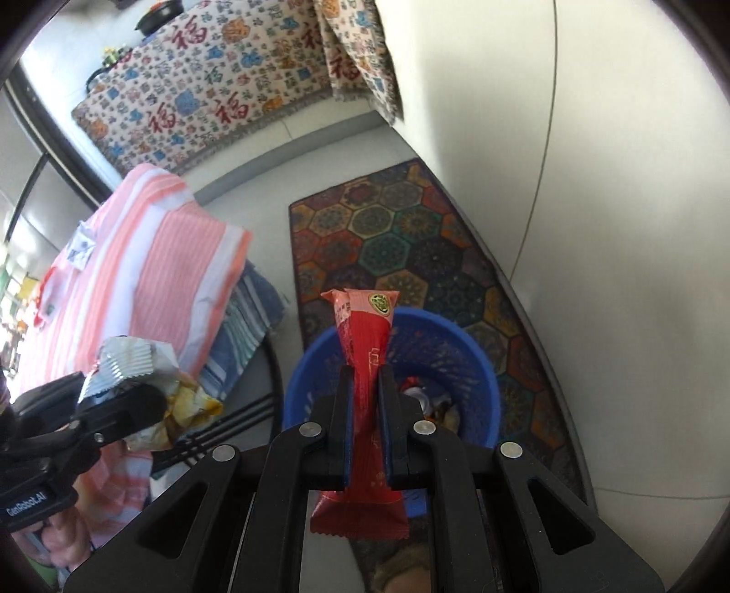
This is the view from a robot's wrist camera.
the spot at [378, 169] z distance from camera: 85.3 centimetres.
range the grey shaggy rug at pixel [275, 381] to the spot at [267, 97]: Not in frame.
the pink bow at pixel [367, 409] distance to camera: Not in view.
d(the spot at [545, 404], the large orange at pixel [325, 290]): Not visible.
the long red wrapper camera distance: 12.7 centimetres.
